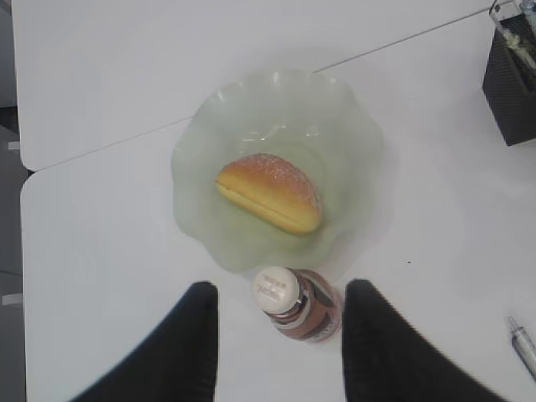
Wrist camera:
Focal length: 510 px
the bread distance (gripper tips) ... 36.8cm
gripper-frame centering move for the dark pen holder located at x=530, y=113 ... right by 21.7cm, down by 3.0cm
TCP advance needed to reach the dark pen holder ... 33.1cm
